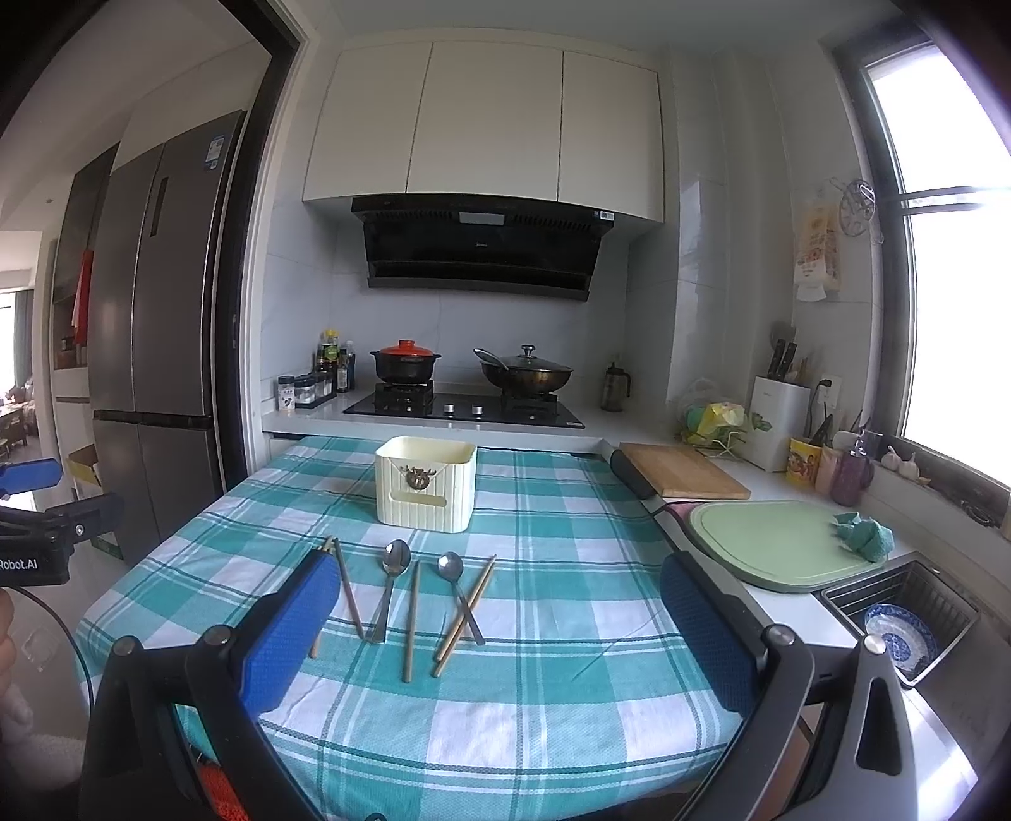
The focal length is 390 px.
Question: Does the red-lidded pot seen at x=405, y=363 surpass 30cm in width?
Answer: No

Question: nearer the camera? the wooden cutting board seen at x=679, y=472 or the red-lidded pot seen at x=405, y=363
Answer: The wooden cutting board

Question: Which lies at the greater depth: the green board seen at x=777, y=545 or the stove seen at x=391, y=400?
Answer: The stove

